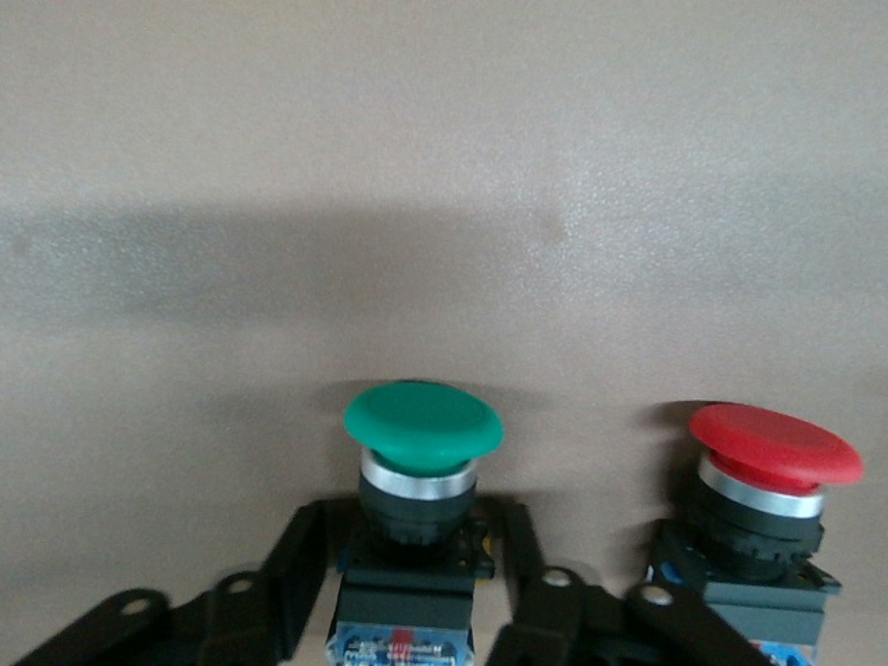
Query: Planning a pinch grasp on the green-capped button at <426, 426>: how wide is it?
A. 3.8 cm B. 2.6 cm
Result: A
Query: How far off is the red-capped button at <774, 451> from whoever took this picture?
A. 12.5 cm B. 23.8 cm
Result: A
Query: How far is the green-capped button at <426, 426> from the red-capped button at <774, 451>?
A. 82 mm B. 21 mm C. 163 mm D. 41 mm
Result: A
